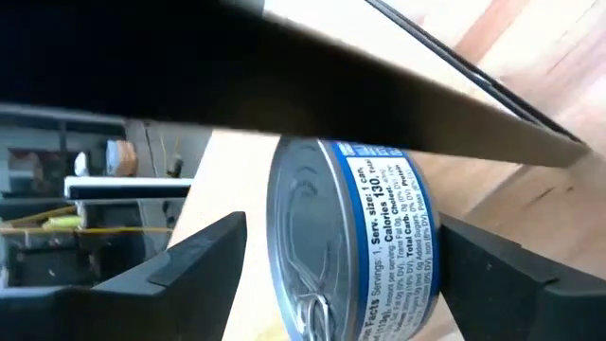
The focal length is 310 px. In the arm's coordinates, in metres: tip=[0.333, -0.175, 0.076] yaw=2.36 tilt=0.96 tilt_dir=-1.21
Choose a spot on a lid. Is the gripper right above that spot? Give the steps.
Lid: pixel (303, 247)
Where the gripper would land: (337, 223)
Offset right in the image ≈ -0.011 m
Offset up in the image ≈ -0.010 m
Image right, in the arm's axes = (cos(yaw), sin(yaw)) = (cos(2.36), sin(2.36)) = (-0.710, 0.704)
Image up, in the arm's axes = (-sin(yaw), cos(yaw)) = (-0.704, -0.710)
Move = offset right × image right + offset up × image up = -0.011 × (-0.710, 0.704) + (-0.010) × (-0.704, -0.710) = (0.015, -0.001) m
Target = tip + move = (0.333, -0.175) + (0.015, -0.001) = (0.348, -0.176) m
Distance to move = √(0.015² + (-0.001)²) = 0.015 m
Lined up (within 0.02 m)? 0.015 < 0.02, so yes
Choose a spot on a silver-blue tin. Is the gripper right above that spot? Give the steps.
Silver-blue tin: pixel (350, 236)
Where the gripper would land: (337, 223)
Offset right in the image ≈ 0.018 m
Offset up in the image ≈ 0.000 m
Image right, in the arm's axes = (cos(yaw), sin(yaw)) = (cos(2.36), sin(2.36)) = (-0.710, 0.704)
Image up, in the arm's axes = (-sin(yaw), cos(yaw)) = (-0.704, -0.710)
Move = offset right × image right + offset up × image up = 0.018 × (-0.710, 0.704) + 0.000 × (-0.704, -0.710) = (-0.013, 0.013) m
Target = tip + move = (0.333, -0.175) + (-0.013, 0.013) = (0.320, -0.162) m
Distance to move = √((-0.013)² + 0.013²) = 0.018 m
Lined up (within 0.02 m)? 0.018 < 0.02, so yes
